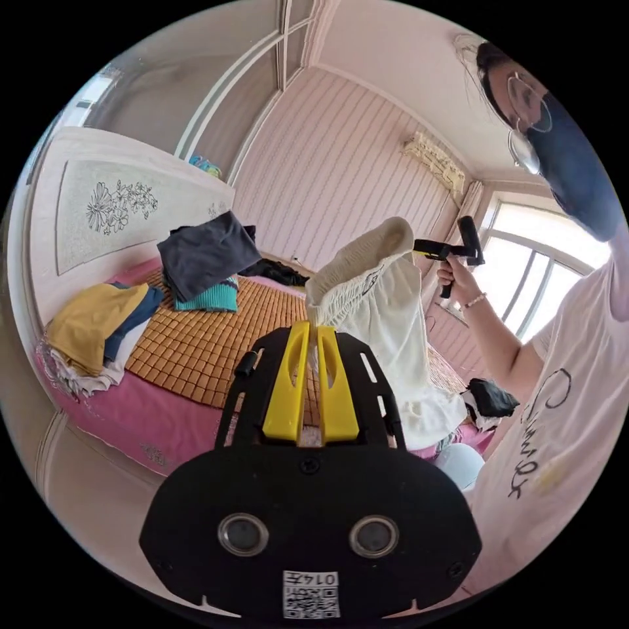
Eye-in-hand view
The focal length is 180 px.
Estimate how far from the lens the point at (278, 310) is. Use m.
0.902 m
Which sits further from the lens, the point at (205, 313) or the point at (335, 215)?
the point at (335, 215)
distance camera the point at (178, 403)
Use m.
0.318 m
